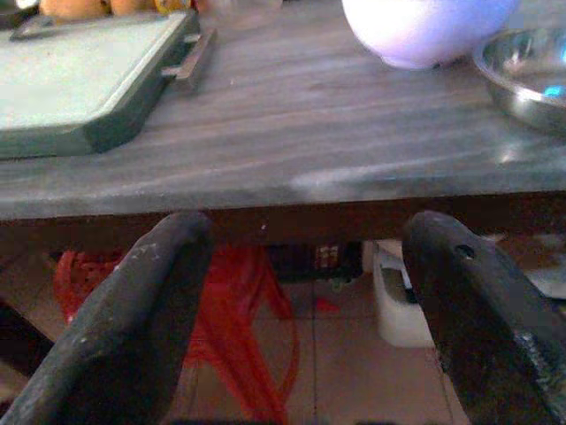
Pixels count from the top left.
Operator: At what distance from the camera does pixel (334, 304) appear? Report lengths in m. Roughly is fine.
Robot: About 0.90 m from the camera.
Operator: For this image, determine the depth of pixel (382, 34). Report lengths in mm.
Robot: Maybe 261 mm.
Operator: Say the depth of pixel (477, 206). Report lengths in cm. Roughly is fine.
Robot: Around 21 cm.
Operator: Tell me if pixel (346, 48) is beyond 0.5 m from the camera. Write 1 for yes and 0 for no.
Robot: 0
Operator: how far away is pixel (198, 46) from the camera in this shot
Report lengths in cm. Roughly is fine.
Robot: Depth: 34 cm.
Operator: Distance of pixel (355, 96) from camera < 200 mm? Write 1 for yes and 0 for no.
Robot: 0
